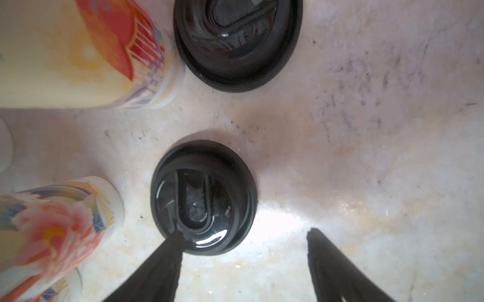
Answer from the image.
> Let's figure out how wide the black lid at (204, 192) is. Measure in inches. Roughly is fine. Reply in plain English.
The black lid at (204, 192) has a width of 3 inches.
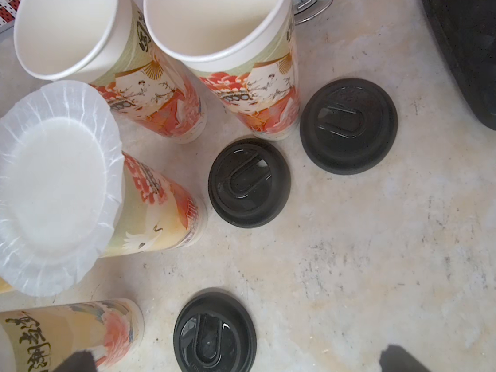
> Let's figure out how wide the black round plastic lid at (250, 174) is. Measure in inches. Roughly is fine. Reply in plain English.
The black round plastic lid at (250, 174) has a width of 3 inches.
